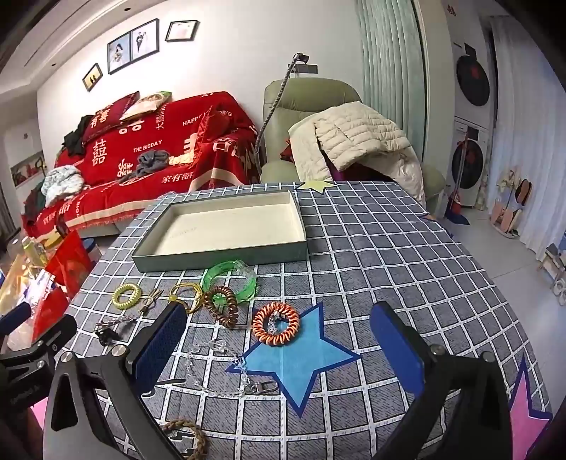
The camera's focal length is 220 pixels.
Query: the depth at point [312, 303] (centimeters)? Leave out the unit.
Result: 26.2
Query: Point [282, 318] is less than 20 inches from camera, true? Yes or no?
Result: yes
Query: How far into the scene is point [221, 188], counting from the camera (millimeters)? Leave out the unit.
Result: 608
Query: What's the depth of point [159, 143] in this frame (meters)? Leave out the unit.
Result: 1.487
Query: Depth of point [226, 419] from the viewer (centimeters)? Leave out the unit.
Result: 14.7
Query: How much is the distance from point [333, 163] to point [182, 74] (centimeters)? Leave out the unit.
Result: 177.1
